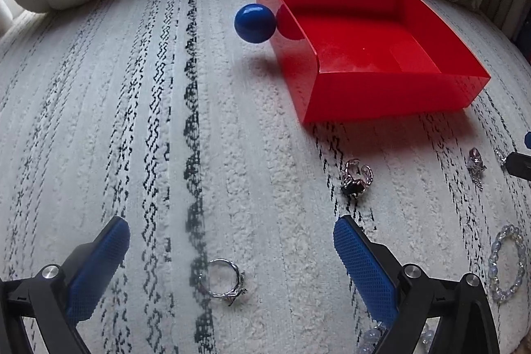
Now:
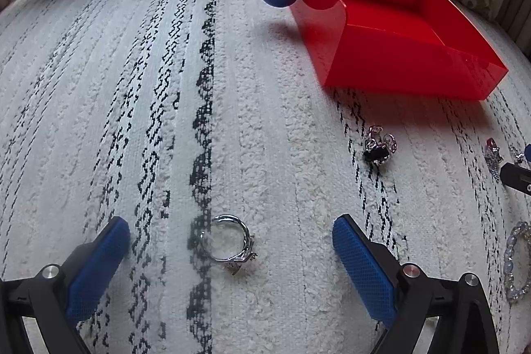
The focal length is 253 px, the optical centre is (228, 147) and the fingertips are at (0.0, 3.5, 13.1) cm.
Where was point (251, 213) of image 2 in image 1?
[240, 252]
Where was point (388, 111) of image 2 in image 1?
[366, 141]
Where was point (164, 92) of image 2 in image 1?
[155, 143]
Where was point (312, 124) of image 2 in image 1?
[293, 164]
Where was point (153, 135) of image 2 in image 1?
[150, 187]
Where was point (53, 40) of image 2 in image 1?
[45, 85]
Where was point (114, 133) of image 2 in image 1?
[115, 187]
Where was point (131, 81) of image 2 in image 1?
[124, 132]
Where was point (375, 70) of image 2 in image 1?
[351, 104]
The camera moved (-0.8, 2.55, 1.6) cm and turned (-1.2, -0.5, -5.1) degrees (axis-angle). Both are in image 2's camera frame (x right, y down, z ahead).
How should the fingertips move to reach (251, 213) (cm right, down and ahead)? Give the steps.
In image 1: (240, 252)
Lens distortion: too large to triangulate
Depth ≈ 12.0 cm
Right of the camera = (x − centre x) × depth / focal length = (251 − 228) × 12.0 / 253 = 1.1 cm
Down from the camera = (y − centre y) × depth / focal length = (213 − 147) × 12.0 / 253 = 3.1 cm
Offset = (right, down, depth) − fingertips = (1.1, 3.1, 12.0) − (0.0, 3.5, 13.1) = (1.1, -0.4, -1.1) cm
Would the fingertips close on that exact spot? yes
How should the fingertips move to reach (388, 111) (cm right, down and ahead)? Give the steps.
In image 1: (366, 141)
Lens distortion: too large to triangulate
Depth ≈ 15.0 cm
Right of the camera ≈ 11.2 cm
Down from the camera ≈ -2.5 cm
Offset = (right, down, depth) − fingertips = (11.2, -2.5, 15.0) − (0.0, 3.5, 13.1) = (11.2, -6.0, 1.9) cm
Would the fingertips close on that exact spot? no
